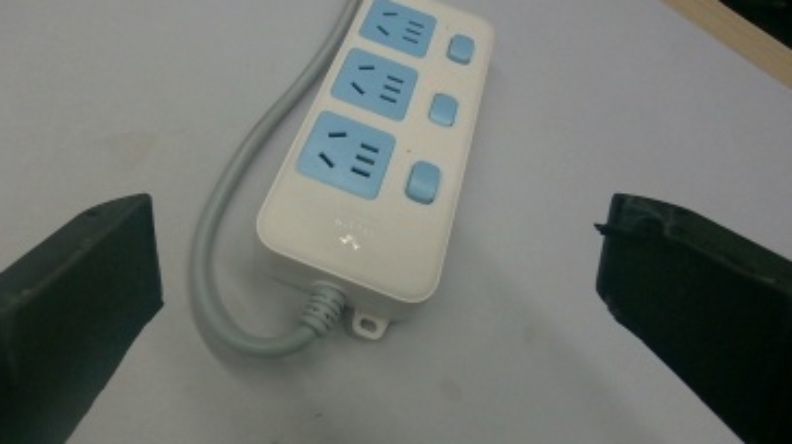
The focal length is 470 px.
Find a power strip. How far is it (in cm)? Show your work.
Position in the image: (388, 140)
Endpoints: (305, 122), (458, 195)
Span in the image = √((458 - 305)² + (195 - 122)²) = 170 px
Actual span ≈ 6.9 cm
Distance from the camera = focal length × actual span / span in the image = 470 × 6.9 / 170 = 19.1 cm
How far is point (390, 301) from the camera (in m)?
0.17
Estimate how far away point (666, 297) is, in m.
0.08
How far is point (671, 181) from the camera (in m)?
0.25
